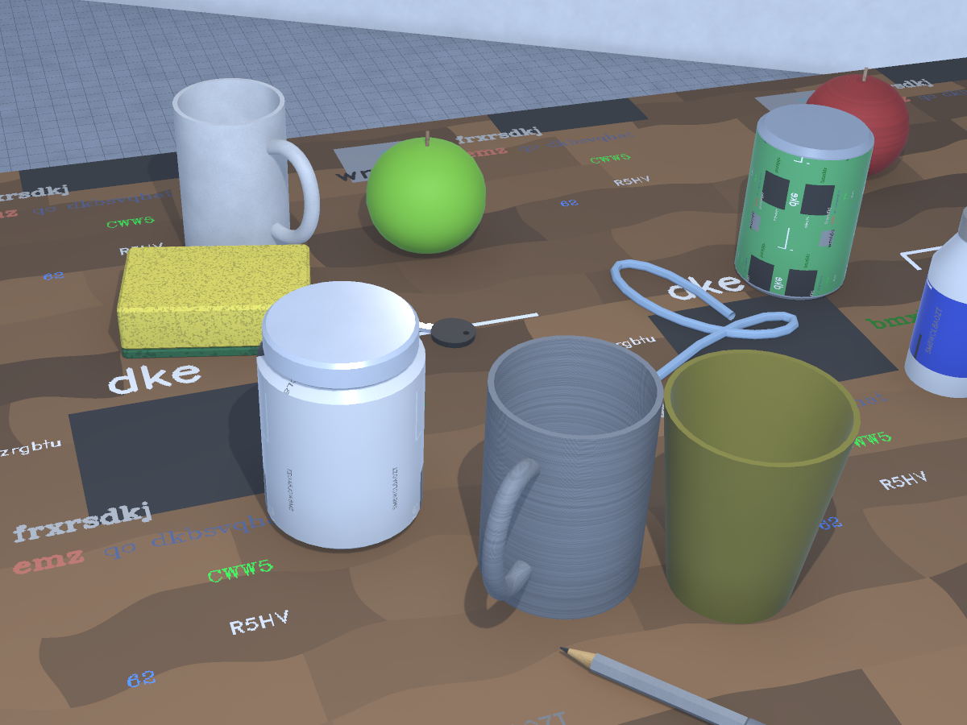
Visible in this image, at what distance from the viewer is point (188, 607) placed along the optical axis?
0.70m

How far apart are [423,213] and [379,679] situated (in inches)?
14.22

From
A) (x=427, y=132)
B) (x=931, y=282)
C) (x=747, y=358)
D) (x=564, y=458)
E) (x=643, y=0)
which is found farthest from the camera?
(x=643, y=0)

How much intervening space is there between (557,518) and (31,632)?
0.26 metres

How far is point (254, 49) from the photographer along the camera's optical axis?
3.43 metres

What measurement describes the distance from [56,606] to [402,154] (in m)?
0.39

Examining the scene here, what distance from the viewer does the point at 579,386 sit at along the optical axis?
721 mm

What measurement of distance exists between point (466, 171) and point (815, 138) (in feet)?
0.73

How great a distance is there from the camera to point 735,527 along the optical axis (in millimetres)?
662

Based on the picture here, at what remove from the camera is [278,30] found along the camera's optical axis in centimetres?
353.0

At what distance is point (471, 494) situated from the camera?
30.65 inches

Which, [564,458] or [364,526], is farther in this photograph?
[364,526]

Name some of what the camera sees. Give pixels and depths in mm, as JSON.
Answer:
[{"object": "key", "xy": [450, 332], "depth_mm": 898}]

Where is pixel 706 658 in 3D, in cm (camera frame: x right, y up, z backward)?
(10.6, -14.1, -68.7)

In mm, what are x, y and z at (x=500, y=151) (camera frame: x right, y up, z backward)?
(13, 163, -1111)

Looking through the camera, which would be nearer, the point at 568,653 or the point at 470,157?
the point at 568,653

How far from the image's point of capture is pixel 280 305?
709 mm

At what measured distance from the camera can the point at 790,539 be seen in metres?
0.67
